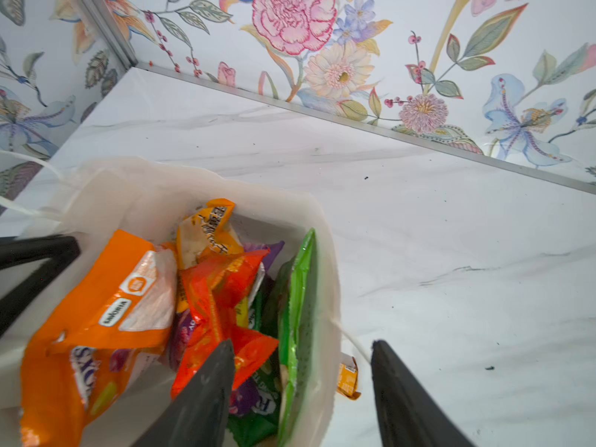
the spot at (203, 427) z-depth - 73 mm.
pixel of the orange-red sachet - (222, 302)
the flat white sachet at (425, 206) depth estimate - Can't see any flat white sachet.
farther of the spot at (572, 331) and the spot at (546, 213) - The spot at (546, 213).
